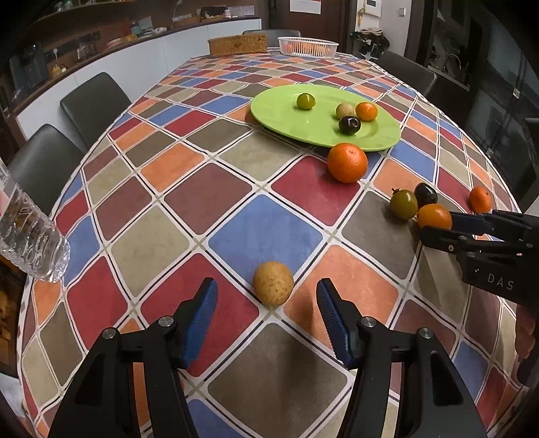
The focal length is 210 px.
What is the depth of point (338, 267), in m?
0.15
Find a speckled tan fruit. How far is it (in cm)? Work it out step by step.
Pixel: (272, 280)
Edge pixels: (273, 261), (273, 306)
Apparent size = 306 − 261 = 45 px
Actual size ≈ 2.8 cm
Depth = focal length × actual size ÷ apparent size = 210 × 2.8 ÷ 45 = 13.1 cm
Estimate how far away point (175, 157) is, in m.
0.23
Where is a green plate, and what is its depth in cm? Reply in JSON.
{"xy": [274, 108], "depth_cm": 26.7}
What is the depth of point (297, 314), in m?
0.13
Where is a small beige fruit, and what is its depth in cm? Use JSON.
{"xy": [345, 110], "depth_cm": 24.4}
